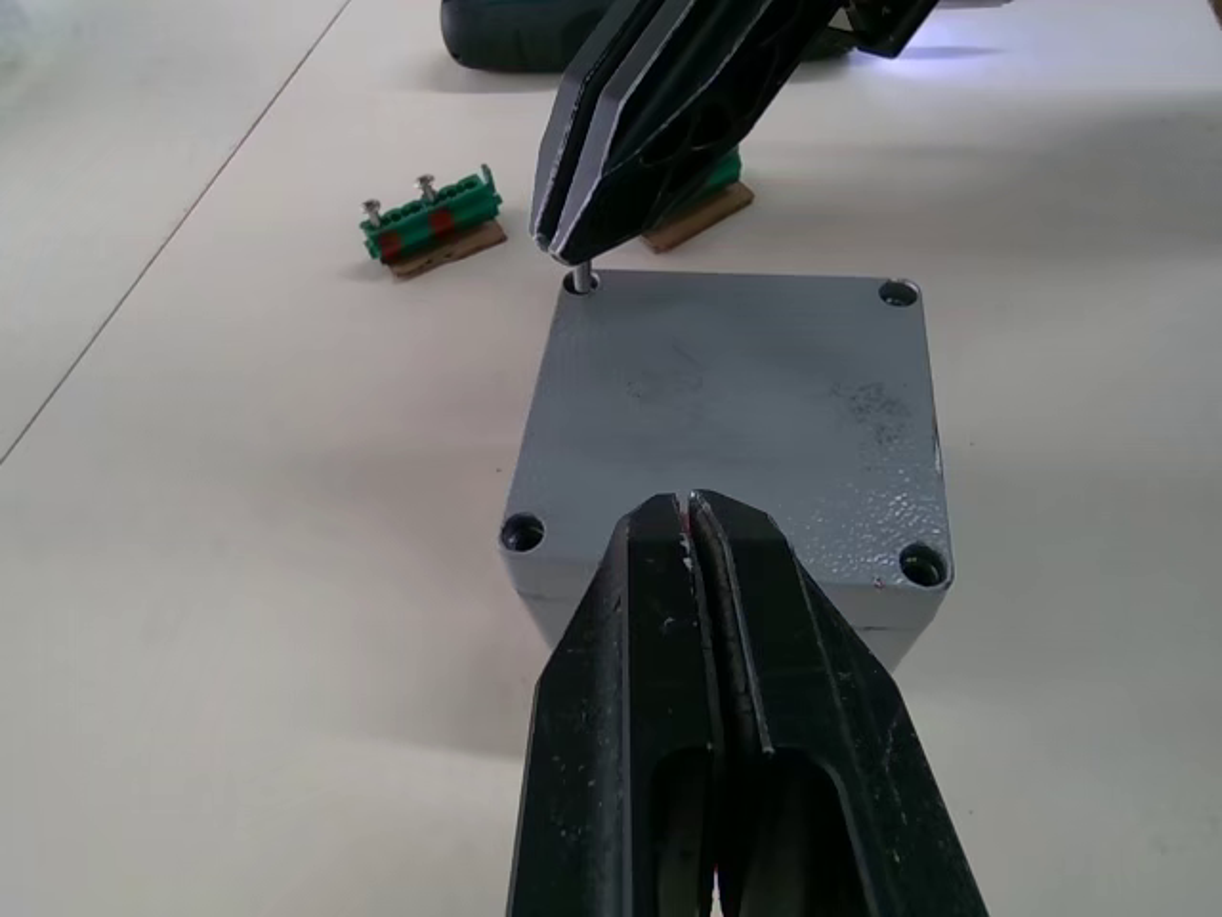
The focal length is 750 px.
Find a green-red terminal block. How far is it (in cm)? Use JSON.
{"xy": [434, 216], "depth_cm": 25.9}
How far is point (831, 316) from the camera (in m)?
0.151
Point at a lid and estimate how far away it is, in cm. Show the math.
Pixel: (736, 409)
Endpoints: (522, 448), (944, 477)
Size in the image = sqrt((944 - 522)^2 + (477 - 448)^2) = 423 px
True size ≈ 7.3 cm
Distance = focal length * true size / size in the image = 750 * 7.3 / 423 = 12.9 cm
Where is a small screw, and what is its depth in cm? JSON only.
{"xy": [579, 279], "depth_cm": 15.4}
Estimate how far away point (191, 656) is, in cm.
19.2
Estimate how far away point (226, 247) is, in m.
0.285
